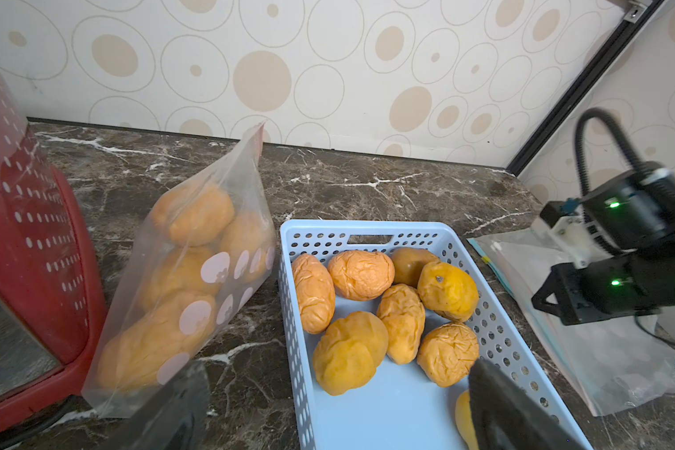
- Could you work out how far sideways the hand needs to shift to line up with the red toaster near (9, 288)? Reply in plain English.
- The lateral shift required before the jaws line up with the red toaster near (9, 288) is 183 millimetres to the left.
- My fingers vs the potato near (401, 312): how far apart, left to right? Reply in plain English.
- The left-right offset of the potato near (401, 312) with respect to the end effector is 74 millimetres to the right.
- remaining TCP advance to the potato near (401, 312)? Reply in plain English.
- The forward offset of the potato near (401, 312) from the gripper's fingertips along the gripper's pointing direction is 194 millimetres.
